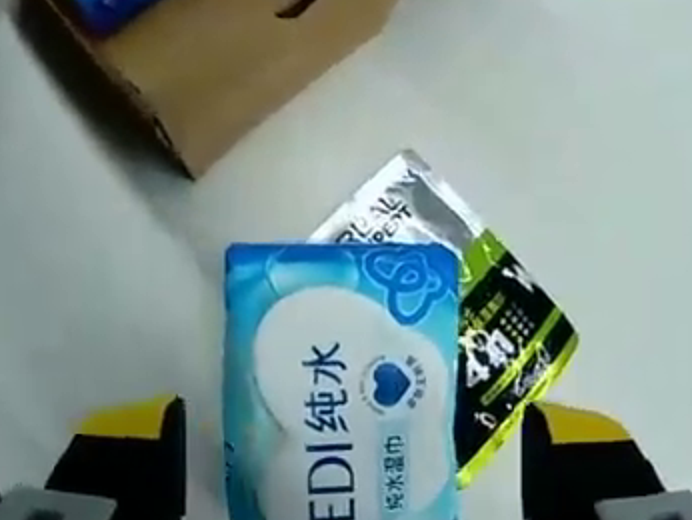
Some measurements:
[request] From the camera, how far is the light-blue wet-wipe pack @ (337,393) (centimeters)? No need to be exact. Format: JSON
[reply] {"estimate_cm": 15}
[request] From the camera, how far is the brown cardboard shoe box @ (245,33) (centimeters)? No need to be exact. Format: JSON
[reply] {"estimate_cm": 14}
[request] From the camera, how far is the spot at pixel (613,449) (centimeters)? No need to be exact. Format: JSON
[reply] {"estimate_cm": 7}
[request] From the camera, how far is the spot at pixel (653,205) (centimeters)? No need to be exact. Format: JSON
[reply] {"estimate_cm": 26}
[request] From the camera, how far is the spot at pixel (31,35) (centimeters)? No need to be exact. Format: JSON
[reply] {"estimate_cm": 22}
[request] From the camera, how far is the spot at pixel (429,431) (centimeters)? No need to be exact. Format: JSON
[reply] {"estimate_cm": 15}
